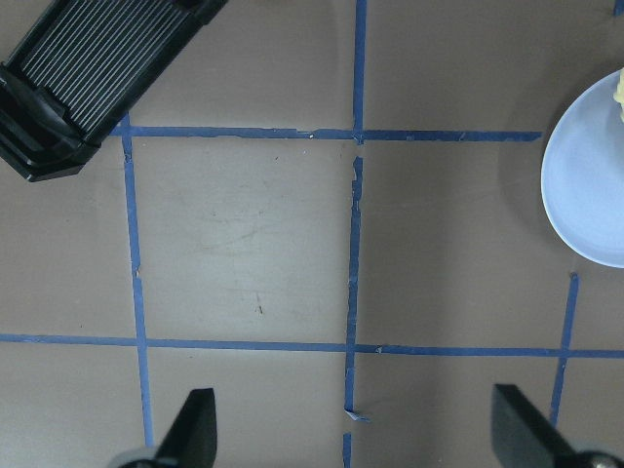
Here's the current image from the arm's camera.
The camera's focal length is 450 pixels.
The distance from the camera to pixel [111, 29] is 43.5 cm.
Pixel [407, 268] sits 49.4 cm from the camera.
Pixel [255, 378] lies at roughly 53.2 cm from the camera.
